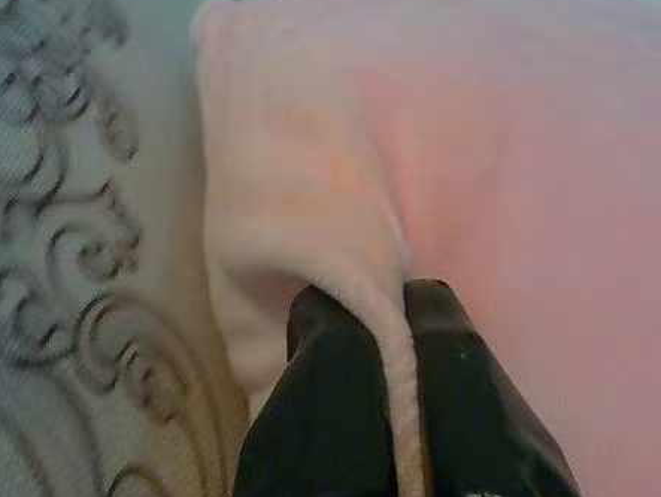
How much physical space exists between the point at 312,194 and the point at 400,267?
0.086 feet

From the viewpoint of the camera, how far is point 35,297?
0.114 m

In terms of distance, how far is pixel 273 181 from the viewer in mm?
117

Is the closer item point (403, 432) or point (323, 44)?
point (403, 432)

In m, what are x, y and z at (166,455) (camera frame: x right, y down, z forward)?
(-0.033, 0.042, 0.122)

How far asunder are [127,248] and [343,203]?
6.0cm

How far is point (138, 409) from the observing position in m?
0.120

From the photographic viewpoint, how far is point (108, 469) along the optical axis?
109mm

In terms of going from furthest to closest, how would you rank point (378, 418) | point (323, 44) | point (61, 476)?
point (323, 44) → point (61, 476) → point (378, 418)

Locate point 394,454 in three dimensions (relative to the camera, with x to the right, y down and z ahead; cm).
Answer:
(0.7, 2.2, 6.4)

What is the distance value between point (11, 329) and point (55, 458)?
2.4 centimetres

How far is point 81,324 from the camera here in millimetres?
119

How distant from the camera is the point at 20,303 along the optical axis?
0.110 metres

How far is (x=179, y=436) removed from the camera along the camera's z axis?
12.7 cm

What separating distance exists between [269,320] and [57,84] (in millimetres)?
84

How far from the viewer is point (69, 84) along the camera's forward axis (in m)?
0.150

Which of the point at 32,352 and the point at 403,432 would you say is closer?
the point at 403,432

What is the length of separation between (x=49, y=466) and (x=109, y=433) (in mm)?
14

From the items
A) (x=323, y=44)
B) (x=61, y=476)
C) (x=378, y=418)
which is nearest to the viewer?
(x=378, y=418)

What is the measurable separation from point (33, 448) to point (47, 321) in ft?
0.079

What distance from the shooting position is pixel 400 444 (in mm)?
65

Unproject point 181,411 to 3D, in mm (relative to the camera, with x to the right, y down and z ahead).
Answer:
(-32, 35, 130)

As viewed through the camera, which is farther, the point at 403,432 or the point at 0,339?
the point at 0,339
